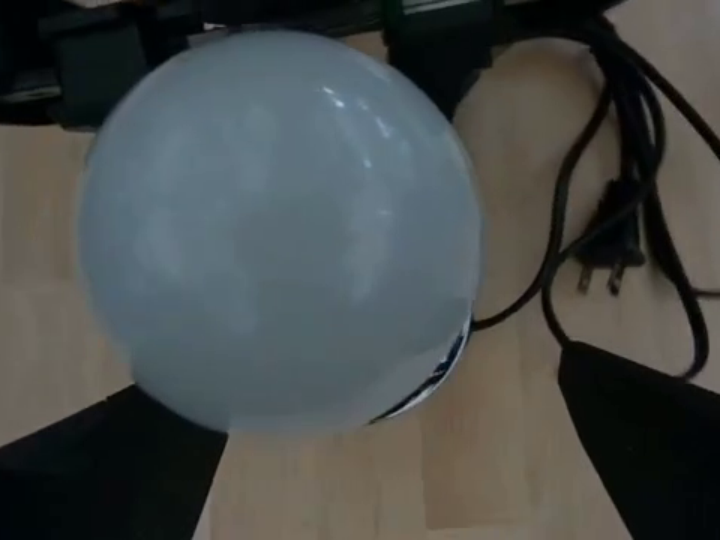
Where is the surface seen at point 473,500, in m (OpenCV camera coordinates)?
(0.047, 0.095, 0.201)

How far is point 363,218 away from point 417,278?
12 millimetres

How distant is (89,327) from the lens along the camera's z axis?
0.201 meters

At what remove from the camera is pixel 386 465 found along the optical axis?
0.660ft

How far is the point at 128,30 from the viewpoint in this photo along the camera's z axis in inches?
4.49

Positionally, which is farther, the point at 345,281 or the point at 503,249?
the point at 503,249

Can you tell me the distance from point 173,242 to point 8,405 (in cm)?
18.9

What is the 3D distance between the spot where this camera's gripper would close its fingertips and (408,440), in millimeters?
108

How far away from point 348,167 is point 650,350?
7.81 inches

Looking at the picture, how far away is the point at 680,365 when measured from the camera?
8.25 inches

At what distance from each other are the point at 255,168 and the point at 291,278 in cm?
1.5

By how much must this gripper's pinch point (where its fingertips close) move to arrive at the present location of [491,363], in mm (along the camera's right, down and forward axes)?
(46, 20, 98)

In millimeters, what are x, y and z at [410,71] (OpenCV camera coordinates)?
(12, -47, 115)

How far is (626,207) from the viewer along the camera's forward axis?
211mm

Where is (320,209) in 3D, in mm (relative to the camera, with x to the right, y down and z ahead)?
(-5, -8, 64)

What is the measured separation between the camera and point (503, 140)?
0.217 metres

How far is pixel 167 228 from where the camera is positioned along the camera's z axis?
2.51 inches

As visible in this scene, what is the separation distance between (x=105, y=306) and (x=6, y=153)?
0.625 feet

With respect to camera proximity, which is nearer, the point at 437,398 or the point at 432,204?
the point at 432,204

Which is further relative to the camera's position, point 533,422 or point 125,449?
point 533,422

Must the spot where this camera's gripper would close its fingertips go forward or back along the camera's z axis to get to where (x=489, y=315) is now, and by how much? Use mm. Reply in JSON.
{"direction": "forward", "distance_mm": 100}

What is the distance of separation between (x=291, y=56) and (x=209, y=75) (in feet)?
0.038

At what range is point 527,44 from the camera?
22.2 centimetres

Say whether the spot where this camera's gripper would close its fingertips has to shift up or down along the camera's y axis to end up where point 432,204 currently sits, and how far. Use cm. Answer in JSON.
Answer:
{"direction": "up", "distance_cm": 2.8}

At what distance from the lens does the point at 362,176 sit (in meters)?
0.065
